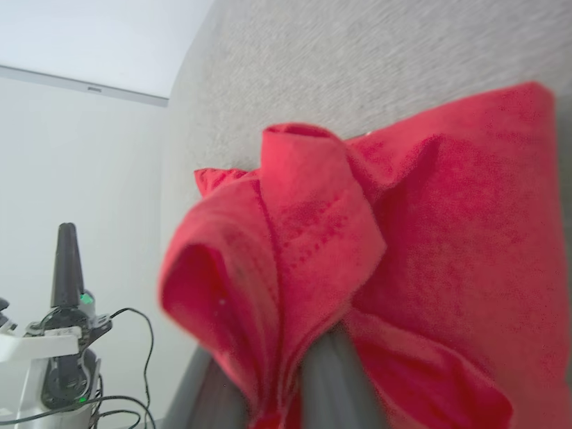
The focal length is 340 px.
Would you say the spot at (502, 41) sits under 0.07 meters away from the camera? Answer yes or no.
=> no
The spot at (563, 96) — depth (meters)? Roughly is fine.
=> I'd say 0.12 meters.
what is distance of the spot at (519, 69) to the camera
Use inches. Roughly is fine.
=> Roughly 5 inches.
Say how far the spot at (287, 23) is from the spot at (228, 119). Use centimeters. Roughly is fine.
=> Just about 14 centimeters.
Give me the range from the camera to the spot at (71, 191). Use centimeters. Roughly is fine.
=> That's 88 centimeters.
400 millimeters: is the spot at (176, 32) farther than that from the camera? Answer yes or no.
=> yes
